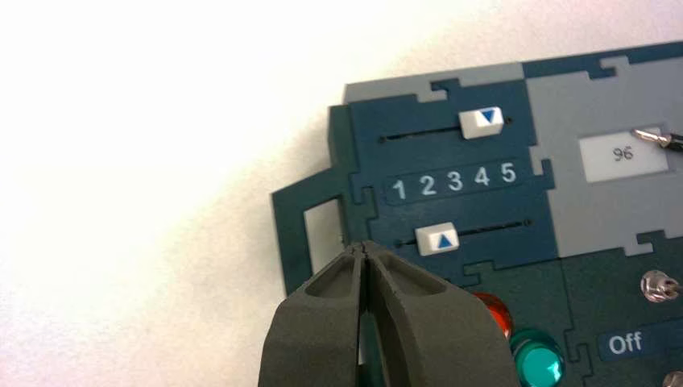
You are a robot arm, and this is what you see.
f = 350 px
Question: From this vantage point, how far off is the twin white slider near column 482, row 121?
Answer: It's roughly 173 millimetres from the lens.

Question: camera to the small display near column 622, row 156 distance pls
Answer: That's 193 millimetres.

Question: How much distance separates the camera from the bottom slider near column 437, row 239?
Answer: It's about 168 millimetres away.

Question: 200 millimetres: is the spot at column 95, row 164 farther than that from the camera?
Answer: Yes

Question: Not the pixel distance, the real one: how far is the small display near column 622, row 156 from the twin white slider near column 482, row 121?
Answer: About 90 millimetres.

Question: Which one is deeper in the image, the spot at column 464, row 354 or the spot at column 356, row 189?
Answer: The spot at column 356, row 189 is farther.

